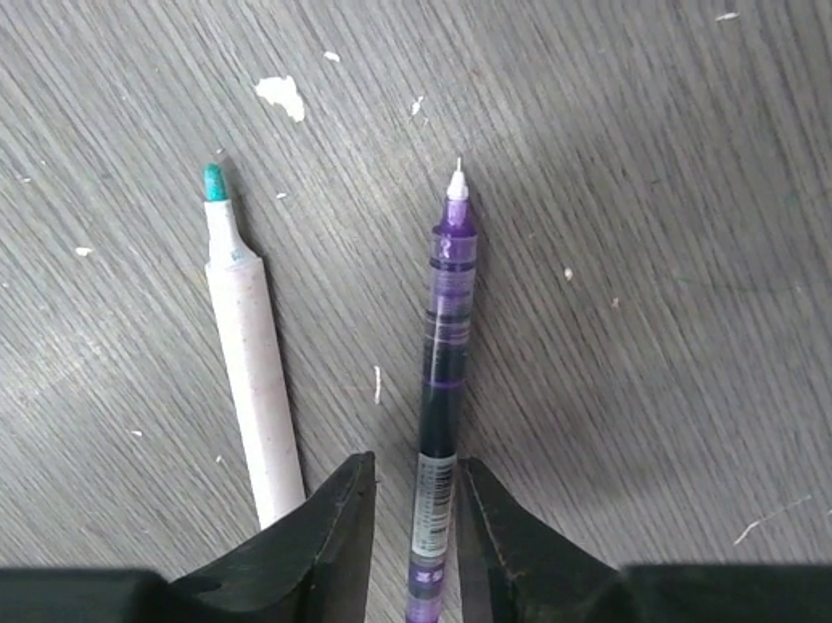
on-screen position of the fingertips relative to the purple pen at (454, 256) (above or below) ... below
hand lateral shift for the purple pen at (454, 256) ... right 8 mm
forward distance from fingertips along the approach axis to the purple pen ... 19 mm
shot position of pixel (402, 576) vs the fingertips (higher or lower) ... lower
